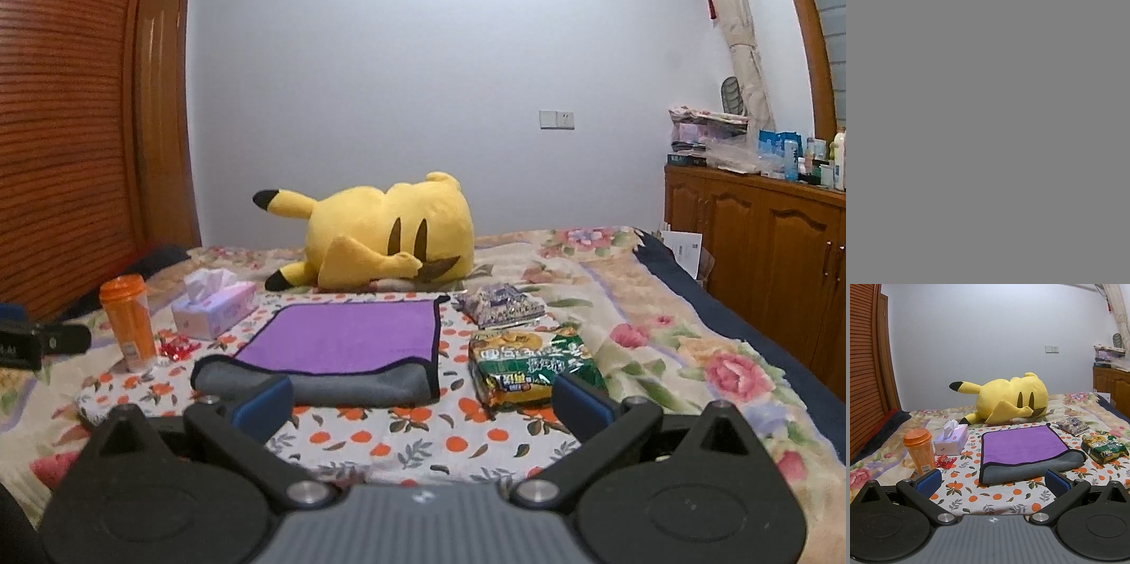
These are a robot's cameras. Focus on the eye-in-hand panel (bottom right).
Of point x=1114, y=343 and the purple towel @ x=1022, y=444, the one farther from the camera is point x=1114, y=343.
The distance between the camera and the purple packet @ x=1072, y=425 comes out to sixty centimetres.
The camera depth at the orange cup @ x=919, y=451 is thirty-nine centimetres.
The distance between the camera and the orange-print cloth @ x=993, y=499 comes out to thirty-four centimetres.
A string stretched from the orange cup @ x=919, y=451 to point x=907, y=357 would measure one hundred eighty-three centimetres.
